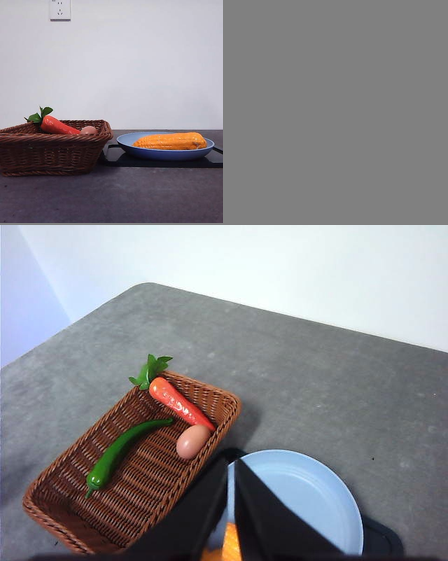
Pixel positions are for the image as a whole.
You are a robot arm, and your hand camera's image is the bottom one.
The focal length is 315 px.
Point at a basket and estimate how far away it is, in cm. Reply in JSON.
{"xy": [63, 512], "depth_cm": 44.6}
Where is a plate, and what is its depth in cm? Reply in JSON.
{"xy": [308, 498], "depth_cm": 42.6}
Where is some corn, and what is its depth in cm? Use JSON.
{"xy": [230, 551], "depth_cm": 36.5}
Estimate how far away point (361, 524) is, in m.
0.370
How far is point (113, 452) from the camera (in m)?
0.485
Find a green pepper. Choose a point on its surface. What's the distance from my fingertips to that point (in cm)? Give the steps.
Where the fingertips would meet: at (232, 468), depth ≈ 12.3 cm
Green pepper: at (120, 452), depth ≈ 49.0 cm
Forward = object depth - fingertip depth = 49.0 - 12.3 = 36.7 cm
Right of the fingertips ≈ -17.0 cm
Down from the fingertips ≈ 6.3 cm
Distance = sqrt(forward^2 + right^2 + down^2) = sqrt(36.7^2 + (-17.0)^2 + 6.3^2) = 40.9 cm
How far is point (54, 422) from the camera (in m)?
0.607
